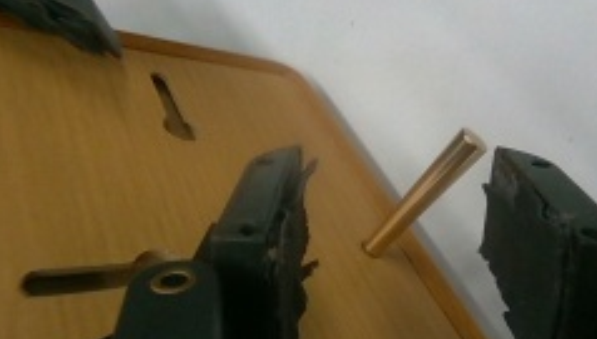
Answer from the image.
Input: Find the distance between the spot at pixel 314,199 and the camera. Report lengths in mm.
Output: 157 mm from the camera.
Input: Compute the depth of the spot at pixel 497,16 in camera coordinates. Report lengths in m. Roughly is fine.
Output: Its depth is about 0.20 m.
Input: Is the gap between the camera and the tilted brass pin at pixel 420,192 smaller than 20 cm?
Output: Yes
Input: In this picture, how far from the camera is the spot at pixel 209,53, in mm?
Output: Estimated at 189 mm.
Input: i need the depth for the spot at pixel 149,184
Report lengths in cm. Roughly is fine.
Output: Roughly 13 cm from the viewpoint.
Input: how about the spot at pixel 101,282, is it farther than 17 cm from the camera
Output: No
